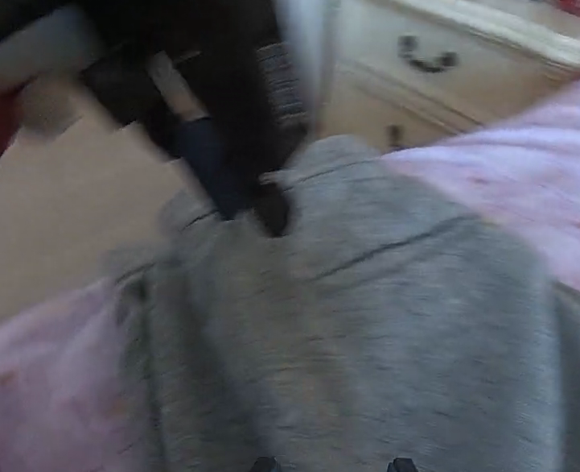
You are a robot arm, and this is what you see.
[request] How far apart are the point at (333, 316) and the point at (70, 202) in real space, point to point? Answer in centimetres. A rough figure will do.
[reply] 88 cm.
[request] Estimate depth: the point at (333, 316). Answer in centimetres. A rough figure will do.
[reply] 22 cm.
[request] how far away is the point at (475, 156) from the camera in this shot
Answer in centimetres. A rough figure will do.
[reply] 34 cm.
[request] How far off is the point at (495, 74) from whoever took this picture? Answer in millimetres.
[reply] 778 mm.
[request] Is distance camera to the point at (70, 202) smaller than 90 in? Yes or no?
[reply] Yes.
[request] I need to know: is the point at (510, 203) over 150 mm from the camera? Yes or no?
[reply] Yes.
